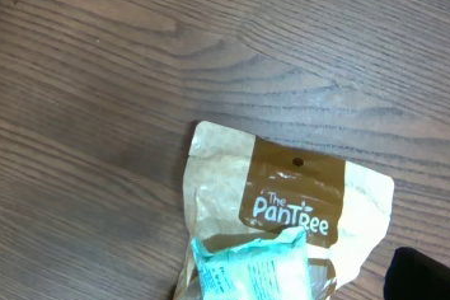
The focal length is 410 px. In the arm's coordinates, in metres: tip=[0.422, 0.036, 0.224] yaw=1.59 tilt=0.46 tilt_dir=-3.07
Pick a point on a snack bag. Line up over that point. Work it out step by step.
Snack bag: pixel (290, 207)
Going straight down, the gripper lands at: (187, 167)
Error right in the image ~ 0.070 m
Error up in the image ~ -0.025 m
Image right, in the arm's axes = (cos(yaw), sin(yaw)) = (cos(1.59), sin(1.59)) = (-0.019, 1.000)
Image up, in the arm's axes = (-sin(yaw), cos(yaw)) = (-1.000, -0.019)
Move = error right * image right + error up * image up = 0.070 * (-0.019, 1.000) + (-0.025) * (-1.000, -0.019) = (0.024, 0.070) m
Target = tip + move = (0.422, 0.036) + (0.024, 0.070) = (0.446, 0.106) m
Length of the move = sqrt(0.024**2 + 0.070**2) = 0.074 m
Already lined up (within 0.02 m)? 0.074 >= 0.02, so no
